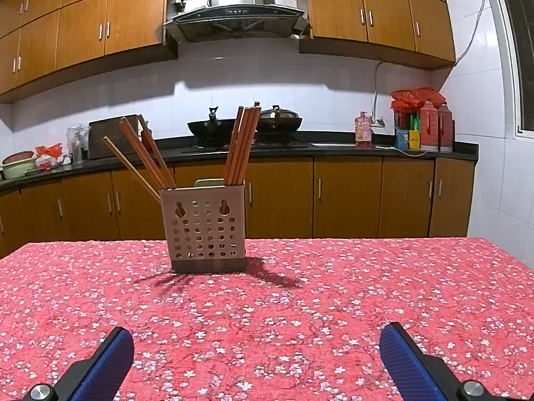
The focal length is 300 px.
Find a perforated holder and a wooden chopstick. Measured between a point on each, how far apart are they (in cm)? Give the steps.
Perforated holder: at (203, 217), depth ≈ 44.9 cm
Wooden chopstick: at (168, 178), depth ≈ 42.6 cm
Offset across the image ≈ 7.8 cm
Depth offset = 44.9 - 42.6 = 2.3 cm
Distance = sqrt(offset across the image^2 + depth offset^2) = sqrt(7.8^2 + 2.3^2) = 8.1 cm
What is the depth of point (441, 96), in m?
1.703
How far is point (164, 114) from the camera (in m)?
1.920
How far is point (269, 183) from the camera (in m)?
1.567
